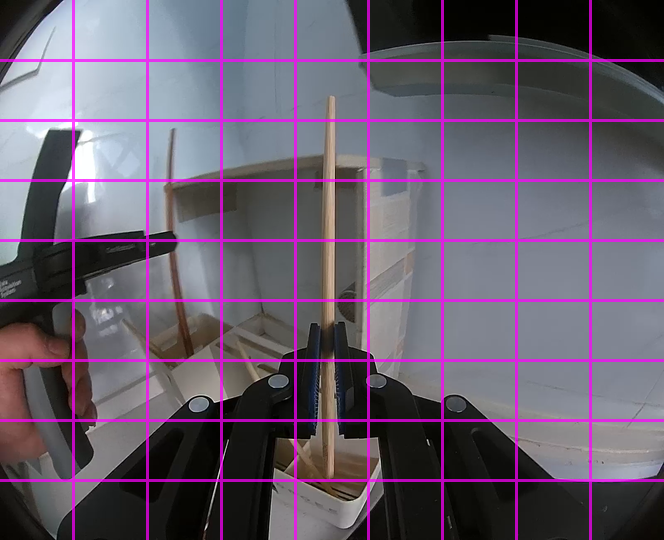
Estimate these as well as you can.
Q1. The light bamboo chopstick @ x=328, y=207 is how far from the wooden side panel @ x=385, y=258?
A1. 7.8 centimetres or so.

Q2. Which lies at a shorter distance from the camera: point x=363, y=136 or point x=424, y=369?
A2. Point x=363, y=136, it seems.

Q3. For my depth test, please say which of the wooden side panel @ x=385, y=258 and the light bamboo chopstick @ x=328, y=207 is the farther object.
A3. I think the wooden side panel.

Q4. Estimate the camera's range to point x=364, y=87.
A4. Approximately 22.2 centimetres.

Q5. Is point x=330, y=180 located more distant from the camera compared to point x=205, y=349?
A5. No.

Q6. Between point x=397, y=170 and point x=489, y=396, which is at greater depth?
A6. Point x=489, y=396 is further away.

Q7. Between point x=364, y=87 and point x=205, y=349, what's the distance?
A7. Best guess: 29.8 centimetres.

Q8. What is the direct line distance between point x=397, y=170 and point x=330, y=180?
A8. That's roughly 7.5 centimetres.

